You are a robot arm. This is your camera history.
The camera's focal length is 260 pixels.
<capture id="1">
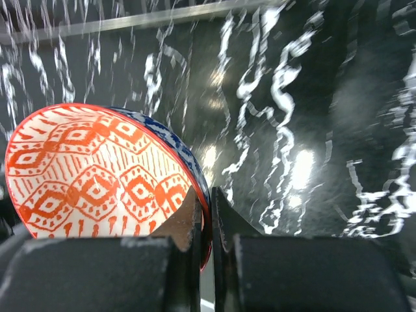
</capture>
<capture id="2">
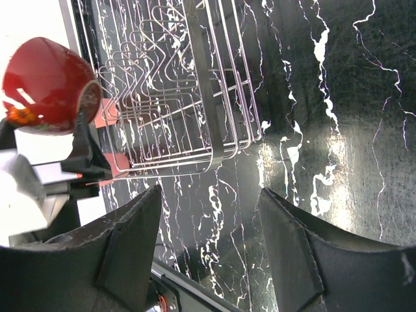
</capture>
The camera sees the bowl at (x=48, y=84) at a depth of 25.7 centimetres.
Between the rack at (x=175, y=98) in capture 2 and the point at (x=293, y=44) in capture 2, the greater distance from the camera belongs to the rack at (x=175, y=98) in capture 2.
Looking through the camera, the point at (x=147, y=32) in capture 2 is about 43.7 centimetres away.
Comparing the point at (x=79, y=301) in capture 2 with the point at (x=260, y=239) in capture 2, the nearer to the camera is the point at (x=79, y=301) in capture 2.
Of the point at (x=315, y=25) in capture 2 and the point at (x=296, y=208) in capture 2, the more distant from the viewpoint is the point at (x=315, y=25) in capture 2.
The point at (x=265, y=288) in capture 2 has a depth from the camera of 35.5 centimetres.
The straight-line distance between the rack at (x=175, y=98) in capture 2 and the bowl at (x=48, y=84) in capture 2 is 19.7 centimetres.
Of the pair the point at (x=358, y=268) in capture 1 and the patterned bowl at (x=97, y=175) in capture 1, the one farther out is the patterned bowl at (x=97, y=175) in capture 1.
